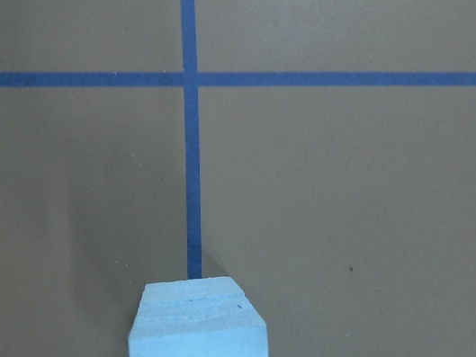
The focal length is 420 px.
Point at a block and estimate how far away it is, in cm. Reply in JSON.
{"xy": [199, 338], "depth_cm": 17.9}
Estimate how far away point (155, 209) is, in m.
0.29
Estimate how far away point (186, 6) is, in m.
0.29
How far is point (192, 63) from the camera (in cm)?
29.5
